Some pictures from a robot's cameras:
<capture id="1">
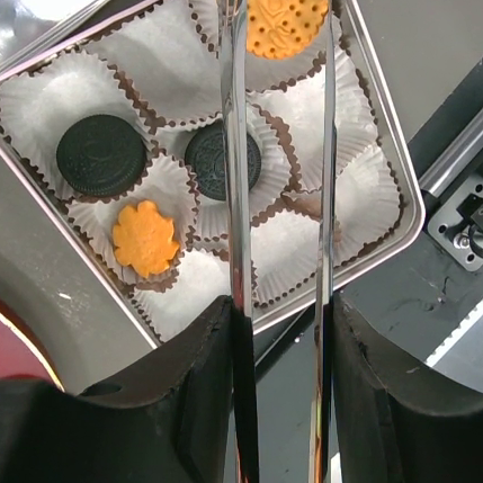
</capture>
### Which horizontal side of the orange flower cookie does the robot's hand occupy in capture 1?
right

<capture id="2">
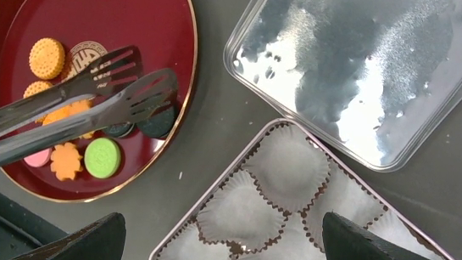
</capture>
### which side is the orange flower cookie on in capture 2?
left

